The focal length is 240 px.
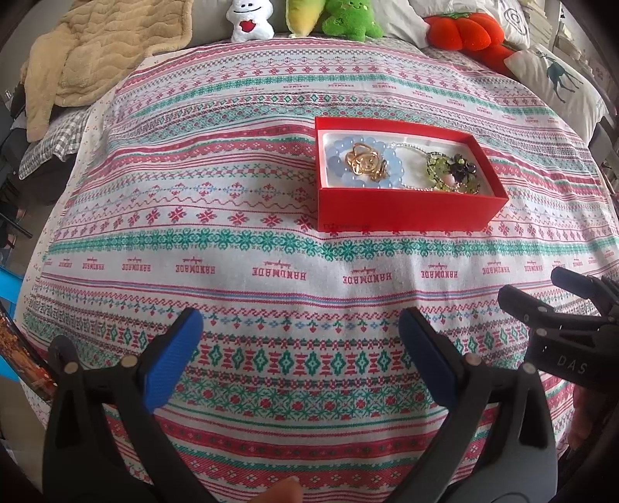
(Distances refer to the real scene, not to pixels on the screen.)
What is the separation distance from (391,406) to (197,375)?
5.66 inches

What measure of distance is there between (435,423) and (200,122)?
0.41 meters

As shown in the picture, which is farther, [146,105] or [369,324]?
[146,105]

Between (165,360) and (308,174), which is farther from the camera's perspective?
(308,174)

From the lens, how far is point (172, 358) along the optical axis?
0.07 m

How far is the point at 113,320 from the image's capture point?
163 mm

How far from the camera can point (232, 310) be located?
0.17m

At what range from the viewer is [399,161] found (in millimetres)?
190

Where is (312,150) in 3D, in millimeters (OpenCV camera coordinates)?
(14, -103, 249)

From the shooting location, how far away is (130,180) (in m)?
0.22

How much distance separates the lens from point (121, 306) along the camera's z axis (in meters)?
0.17

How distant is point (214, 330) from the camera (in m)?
0.16

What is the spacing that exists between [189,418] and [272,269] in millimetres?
136

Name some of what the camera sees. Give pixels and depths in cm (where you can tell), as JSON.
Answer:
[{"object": "beige blanket", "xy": [84, 53]}, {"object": "patterned cloth", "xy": [231, 194], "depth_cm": 21.1}, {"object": "deer pillow", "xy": [556, 81]}, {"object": "orange plush pumpkin", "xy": [462, 33]}, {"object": "red box", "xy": [406, 211], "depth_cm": 17.7}, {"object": "pale blue bead bracelet", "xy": [390, 159]}]

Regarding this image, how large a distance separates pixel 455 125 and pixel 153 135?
1.526ft

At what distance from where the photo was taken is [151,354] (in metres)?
0.07

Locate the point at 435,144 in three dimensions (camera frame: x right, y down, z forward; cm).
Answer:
(14.1, -10.3, 20.2)

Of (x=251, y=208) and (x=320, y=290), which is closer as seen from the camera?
(x=320, y=290)
